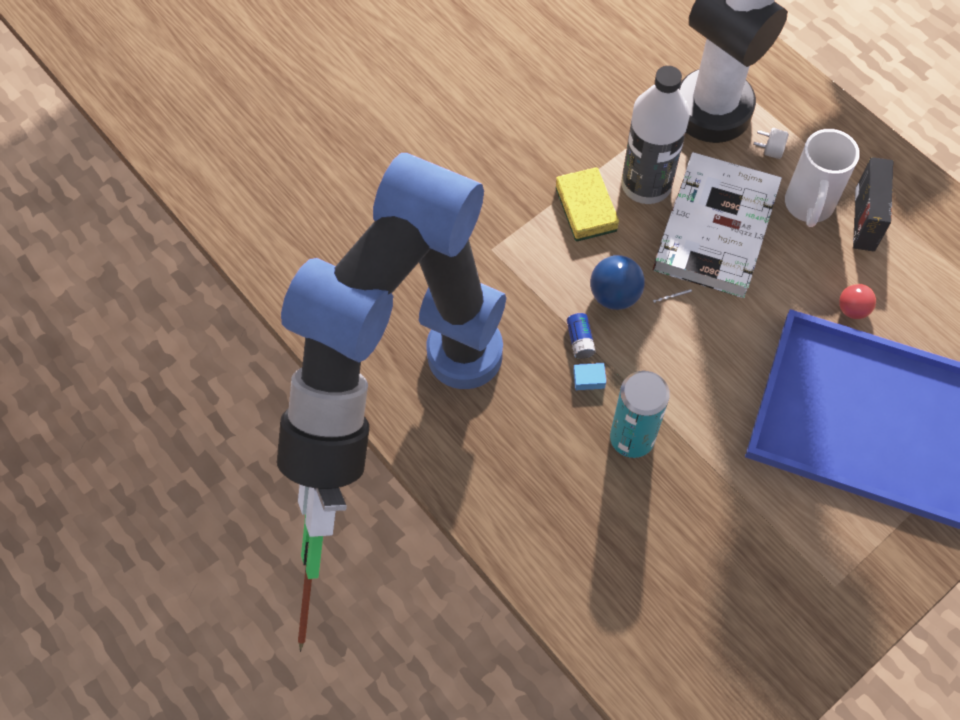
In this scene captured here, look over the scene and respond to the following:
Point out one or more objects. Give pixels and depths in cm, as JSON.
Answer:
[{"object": "mug", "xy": [818, 184], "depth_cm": 142.2}, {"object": "bottle", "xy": [655, 139], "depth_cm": 138.7}]

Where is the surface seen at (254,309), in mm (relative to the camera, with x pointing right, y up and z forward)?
(-282, 63, 1450)

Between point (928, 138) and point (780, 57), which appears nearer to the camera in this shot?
point (780, 57)

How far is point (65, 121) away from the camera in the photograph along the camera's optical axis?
272.3 cm

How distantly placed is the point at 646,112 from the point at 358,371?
53.1cm

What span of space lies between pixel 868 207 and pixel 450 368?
551mm

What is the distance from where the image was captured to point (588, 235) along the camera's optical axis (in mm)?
1479

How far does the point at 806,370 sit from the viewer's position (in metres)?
1.399

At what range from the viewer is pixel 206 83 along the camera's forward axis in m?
1.605

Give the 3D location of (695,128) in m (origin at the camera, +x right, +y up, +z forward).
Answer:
(0.285, 0.306, 1.533)

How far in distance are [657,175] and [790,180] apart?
199mm

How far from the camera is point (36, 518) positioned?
2.296 m

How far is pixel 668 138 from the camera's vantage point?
1385mm

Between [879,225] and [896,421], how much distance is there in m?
0.244

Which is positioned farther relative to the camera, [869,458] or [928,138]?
[928,138]

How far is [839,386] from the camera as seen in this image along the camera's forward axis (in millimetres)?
1389

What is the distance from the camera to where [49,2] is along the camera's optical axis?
5.489 feet

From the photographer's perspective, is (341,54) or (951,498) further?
(341,54)
